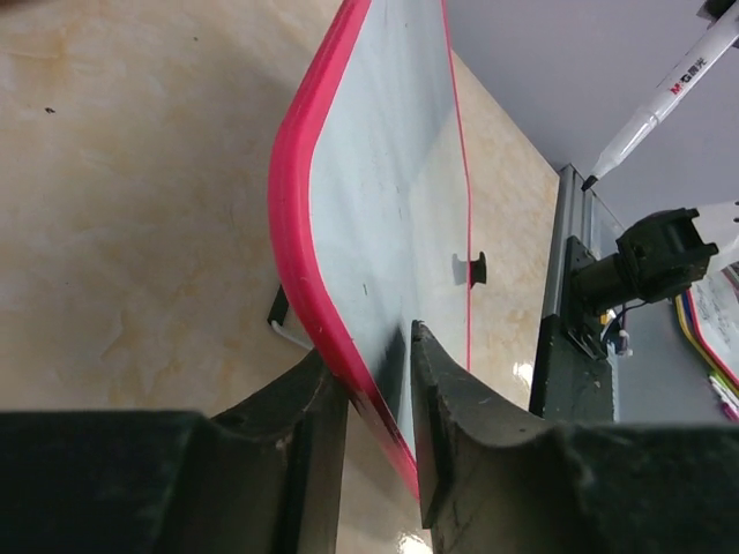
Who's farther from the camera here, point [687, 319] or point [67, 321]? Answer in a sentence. Of point [687, 319] and point [67, 321], the one sitting further away is point [687, 319].
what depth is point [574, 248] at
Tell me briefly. The picture puts point [574, 248] at a depth of 63.2 cm.
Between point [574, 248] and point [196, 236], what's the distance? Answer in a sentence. The direct distance between point [574, 248] and point [196, 236] works out to 52.8 cm.
